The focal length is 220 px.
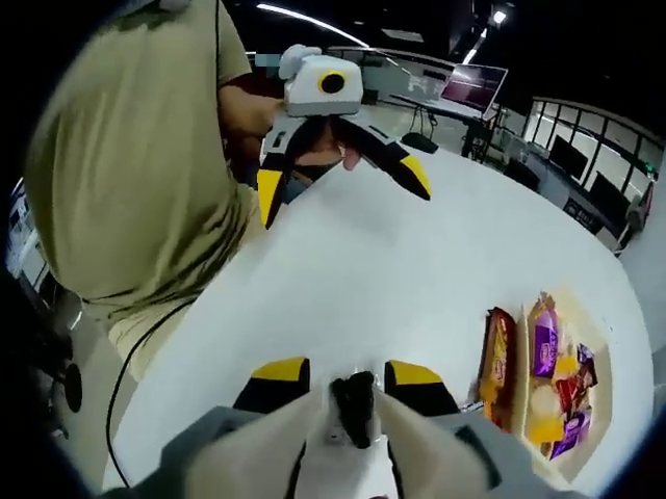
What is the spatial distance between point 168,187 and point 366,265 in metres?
0.25

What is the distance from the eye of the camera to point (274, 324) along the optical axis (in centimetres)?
15.6

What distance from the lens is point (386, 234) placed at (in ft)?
0.78

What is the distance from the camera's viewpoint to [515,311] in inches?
6.92

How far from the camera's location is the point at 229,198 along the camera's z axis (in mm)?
320

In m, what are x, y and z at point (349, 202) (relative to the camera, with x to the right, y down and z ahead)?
(0.008, -0.077, 0.276)

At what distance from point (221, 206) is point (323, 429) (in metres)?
0.32

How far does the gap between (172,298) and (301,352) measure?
25.2 cm

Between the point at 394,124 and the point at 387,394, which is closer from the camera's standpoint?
the point at 387,394

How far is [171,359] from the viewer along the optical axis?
0.12 m

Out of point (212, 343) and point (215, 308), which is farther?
point (215, 308)

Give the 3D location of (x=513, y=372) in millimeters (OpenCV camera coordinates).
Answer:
(136, 89, 119)

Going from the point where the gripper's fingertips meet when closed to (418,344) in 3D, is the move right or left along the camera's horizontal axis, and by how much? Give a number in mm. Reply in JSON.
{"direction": "right", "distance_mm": 47}

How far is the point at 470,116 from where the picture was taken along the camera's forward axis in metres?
0.52

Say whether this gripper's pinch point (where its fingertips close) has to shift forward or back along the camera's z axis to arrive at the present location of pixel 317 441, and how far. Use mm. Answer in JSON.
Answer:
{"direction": "back", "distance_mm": 26}

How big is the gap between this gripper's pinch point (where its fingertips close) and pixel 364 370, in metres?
0.02

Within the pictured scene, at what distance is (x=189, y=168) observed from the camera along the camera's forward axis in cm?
21.3

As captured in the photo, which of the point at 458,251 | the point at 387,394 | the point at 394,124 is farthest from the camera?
the point at 394,124

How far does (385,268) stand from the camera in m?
0.20

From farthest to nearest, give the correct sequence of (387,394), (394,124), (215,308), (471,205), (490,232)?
(394,124)
(471,205)
(490,232)
(215,308)
(387,394)

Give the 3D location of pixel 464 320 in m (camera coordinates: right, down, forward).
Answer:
(0.108, 0.052, 0.169)

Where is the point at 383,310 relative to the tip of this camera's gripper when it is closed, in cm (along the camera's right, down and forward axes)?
(2.1, -1.6, 4.5)

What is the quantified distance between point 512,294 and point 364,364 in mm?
185

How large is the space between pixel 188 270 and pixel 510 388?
1.280 ft

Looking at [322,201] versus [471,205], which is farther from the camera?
[471,205]

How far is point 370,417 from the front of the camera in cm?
11.1

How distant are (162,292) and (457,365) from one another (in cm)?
36.3
